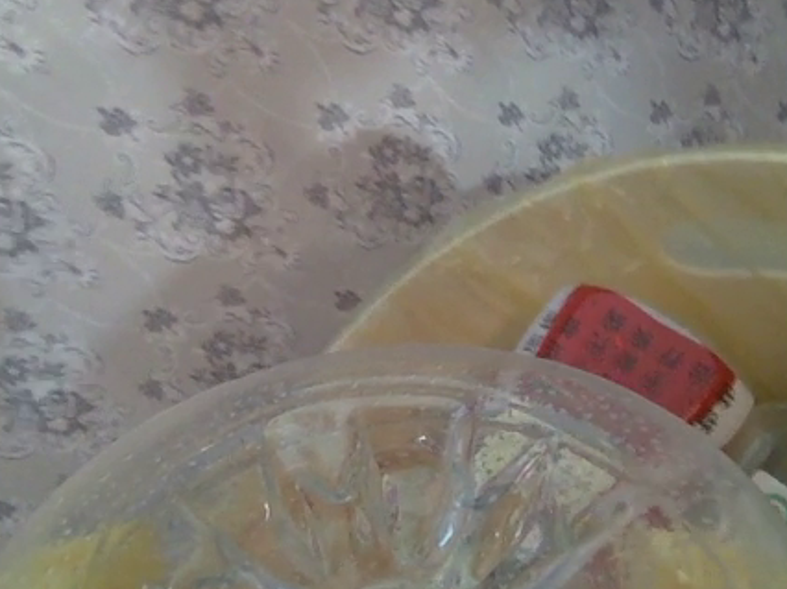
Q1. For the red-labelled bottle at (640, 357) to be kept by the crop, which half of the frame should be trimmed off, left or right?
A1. left

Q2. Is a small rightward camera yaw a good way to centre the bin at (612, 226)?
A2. yes

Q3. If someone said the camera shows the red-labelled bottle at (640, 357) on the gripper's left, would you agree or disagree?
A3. disagree

